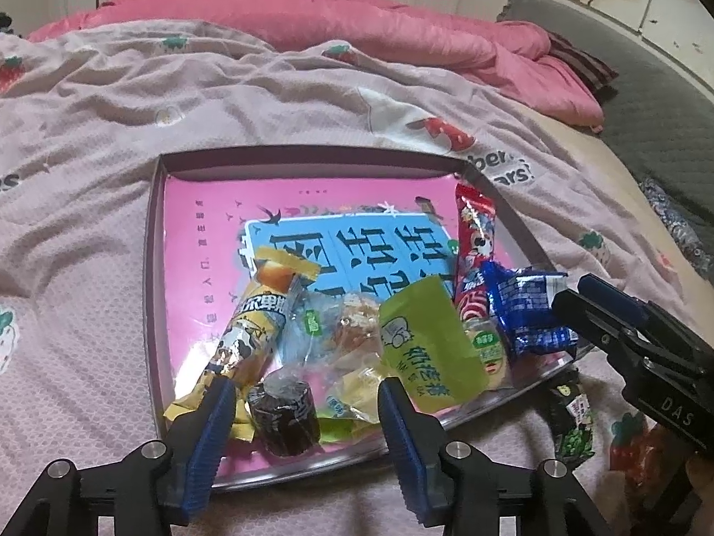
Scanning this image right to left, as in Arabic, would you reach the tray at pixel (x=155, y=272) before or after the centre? After
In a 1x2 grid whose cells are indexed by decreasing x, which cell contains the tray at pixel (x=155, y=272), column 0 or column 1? Column 1
